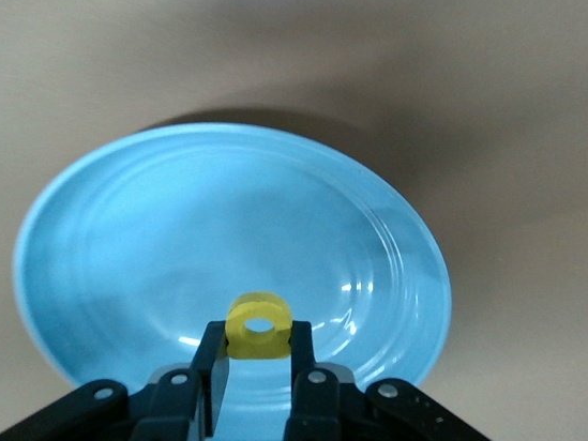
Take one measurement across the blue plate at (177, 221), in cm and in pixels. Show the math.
Actual size ~ 17.7 cm
Opposite edges: (15, 259), (439, 253)
Apparent size = sqrt((439 - 15)**2 + (259 - 253)**2) = 424 px
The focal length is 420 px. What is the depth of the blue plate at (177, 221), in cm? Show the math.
Depth = focal length * actual size / apparent size = 420 * 17.7 / 424 = 17.5 cm
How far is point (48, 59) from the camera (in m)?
0.163
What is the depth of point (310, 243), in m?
0.192
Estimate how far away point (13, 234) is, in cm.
20.4
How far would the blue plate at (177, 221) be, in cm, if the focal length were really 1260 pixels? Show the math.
Depth = focal length * actual size / apparent size = 1260 * 17.7 / 424 = 52.6 cm
